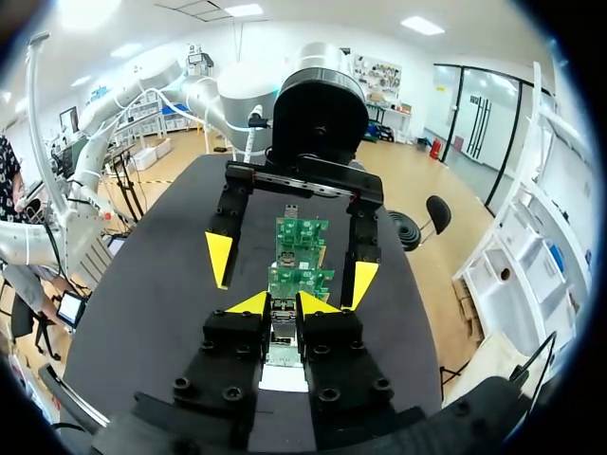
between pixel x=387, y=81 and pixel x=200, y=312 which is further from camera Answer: Pixel x=387, y=81 sits farther back.
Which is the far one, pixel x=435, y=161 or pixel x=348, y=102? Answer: Pixel x=435, y=161 is more distant.
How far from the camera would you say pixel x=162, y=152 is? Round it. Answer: 2.7 m.
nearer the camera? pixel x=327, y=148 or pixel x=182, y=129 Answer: pixel x=327, y=148
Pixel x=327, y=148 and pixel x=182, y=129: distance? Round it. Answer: Estimated: 5.0 m.
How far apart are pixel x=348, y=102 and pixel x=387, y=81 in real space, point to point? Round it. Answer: Roughly 4.4 m in a straight line.
